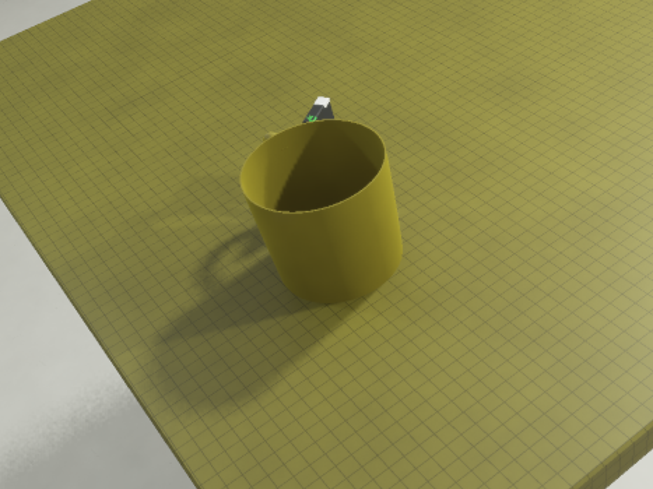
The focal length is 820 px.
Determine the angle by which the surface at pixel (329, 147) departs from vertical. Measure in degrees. 2
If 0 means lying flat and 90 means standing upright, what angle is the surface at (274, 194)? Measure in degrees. 88
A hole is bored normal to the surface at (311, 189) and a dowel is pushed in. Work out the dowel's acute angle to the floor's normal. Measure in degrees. 88
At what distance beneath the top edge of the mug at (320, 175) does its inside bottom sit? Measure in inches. 3.0
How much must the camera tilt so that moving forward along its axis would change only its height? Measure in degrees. 49
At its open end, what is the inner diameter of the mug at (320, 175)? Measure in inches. 3.8
